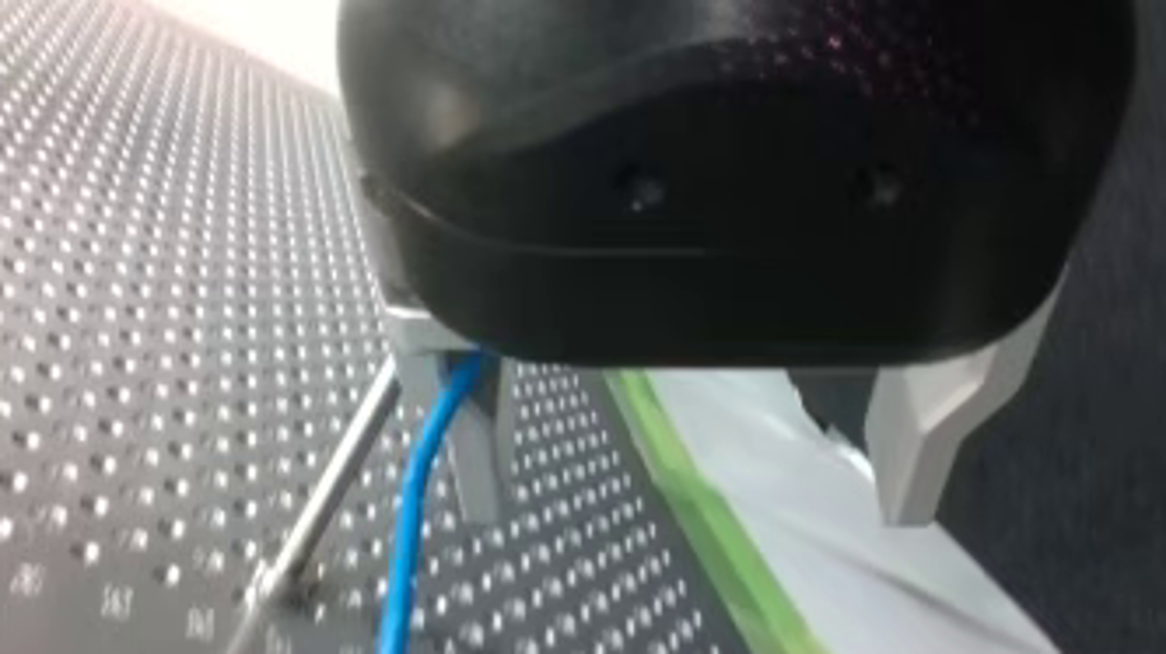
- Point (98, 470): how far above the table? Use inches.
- 0.0in.
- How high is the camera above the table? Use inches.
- 6.9in.
